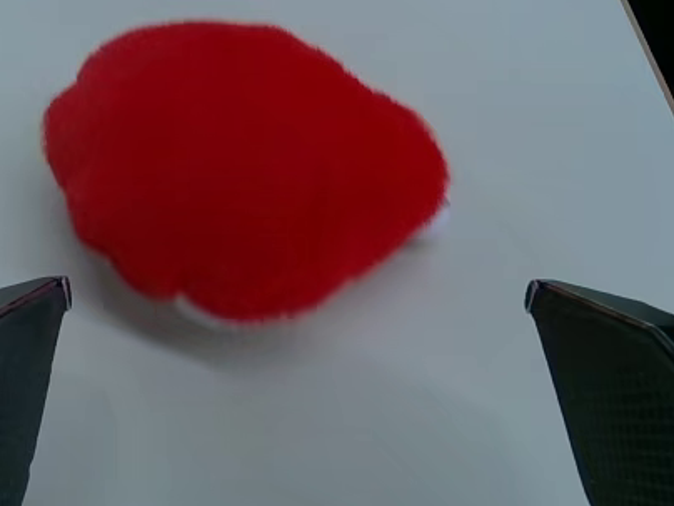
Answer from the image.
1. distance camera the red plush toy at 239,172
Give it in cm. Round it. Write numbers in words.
twelve centimetres
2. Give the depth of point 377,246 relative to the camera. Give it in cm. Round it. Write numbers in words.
fourteen centimetres
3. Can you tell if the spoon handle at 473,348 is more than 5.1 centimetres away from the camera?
no spoon handle in view
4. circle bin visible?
no
